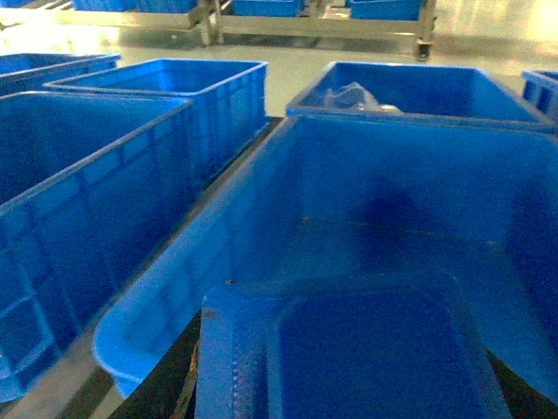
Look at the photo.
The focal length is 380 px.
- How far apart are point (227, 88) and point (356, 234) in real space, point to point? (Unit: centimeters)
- 40.3 centimeters.
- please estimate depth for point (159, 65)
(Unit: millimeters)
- 1033 millimeters.
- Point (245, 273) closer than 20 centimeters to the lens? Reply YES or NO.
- NO.
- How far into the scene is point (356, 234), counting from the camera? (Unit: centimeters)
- 53.9 centimeters.
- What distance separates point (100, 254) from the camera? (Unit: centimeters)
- 41.0 centimeters.
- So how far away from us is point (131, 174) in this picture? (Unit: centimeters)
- 45.1 centimeters.
